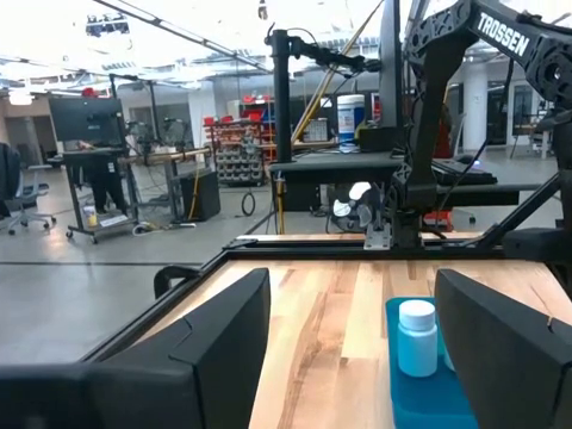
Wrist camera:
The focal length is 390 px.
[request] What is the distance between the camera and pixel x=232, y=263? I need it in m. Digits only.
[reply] 0.75
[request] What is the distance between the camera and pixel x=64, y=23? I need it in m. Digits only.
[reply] 4.71
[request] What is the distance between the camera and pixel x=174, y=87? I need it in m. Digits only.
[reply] 4.98
